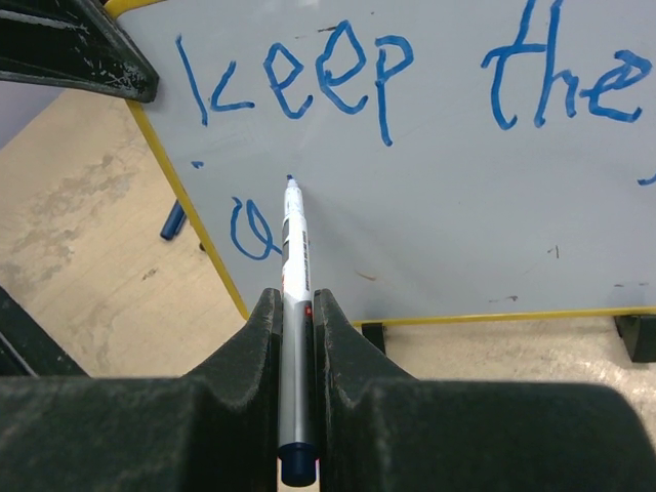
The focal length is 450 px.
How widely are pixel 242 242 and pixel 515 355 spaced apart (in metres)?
0.177

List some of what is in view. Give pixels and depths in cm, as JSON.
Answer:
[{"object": "marker", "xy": [295, 241], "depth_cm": 16.5}]

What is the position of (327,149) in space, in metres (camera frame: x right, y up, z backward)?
(-0.001, 0.044, -0.203)

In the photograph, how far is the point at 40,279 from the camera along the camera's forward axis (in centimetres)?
40.7

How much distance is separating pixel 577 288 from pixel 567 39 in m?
0.130

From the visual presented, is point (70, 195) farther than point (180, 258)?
Yes

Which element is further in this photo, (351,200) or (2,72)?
(351,200)

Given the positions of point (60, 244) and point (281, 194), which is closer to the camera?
point (281, 194)

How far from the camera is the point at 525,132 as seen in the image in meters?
0.185

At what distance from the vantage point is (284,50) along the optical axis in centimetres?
17.6

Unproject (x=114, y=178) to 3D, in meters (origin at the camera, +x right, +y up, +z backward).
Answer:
(-0.225, 0.070, -0.455)

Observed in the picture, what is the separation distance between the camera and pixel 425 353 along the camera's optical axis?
11.34 inches

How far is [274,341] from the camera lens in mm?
101

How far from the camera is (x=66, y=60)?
0.170m

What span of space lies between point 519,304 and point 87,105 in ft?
1.786

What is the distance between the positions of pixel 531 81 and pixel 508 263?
9.6 centimetres

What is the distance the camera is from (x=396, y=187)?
212mm

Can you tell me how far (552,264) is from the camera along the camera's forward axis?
0.229m
